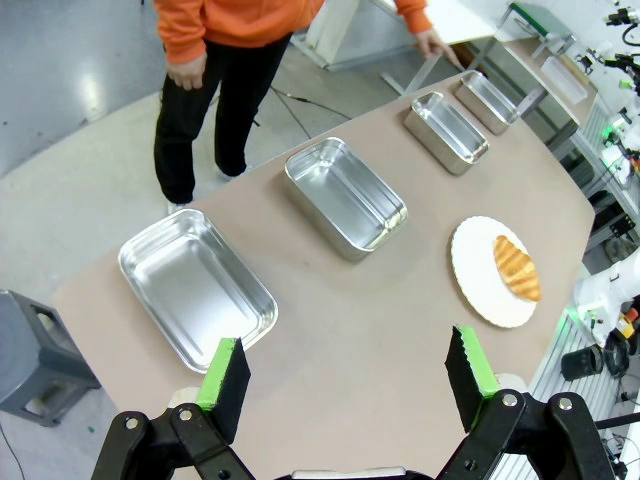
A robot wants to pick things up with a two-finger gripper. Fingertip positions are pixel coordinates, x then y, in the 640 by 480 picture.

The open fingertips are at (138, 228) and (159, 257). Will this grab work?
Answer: Yes

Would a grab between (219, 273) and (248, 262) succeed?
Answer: Yes

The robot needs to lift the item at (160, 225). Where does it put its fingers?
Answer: [[215, 275], [243, 249]]

